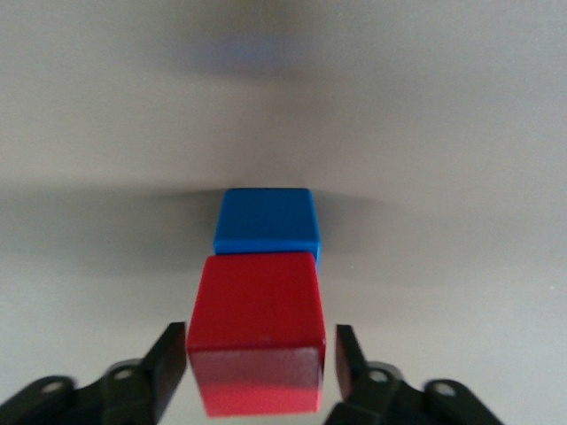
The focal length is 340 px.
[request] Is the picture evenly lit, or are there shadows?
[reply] The lighting is soft but uneven, with blurry shadows across the pale surface.
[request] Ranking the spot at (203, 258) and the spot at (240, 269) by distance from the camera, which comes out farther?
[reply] The spot at (203, 258)
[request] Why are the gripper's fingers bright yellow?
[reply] They aren't yellow; they're black.
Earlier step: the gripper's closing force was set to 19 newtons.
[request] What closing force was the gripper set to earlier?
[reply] 19 newtons
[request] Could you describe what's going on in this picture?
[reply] Two black gripper fingers reach in from the bottom of the view, with a red block between them. A blue block sits just beyond the red one. The background is a plain, pale surface with soft shadows.
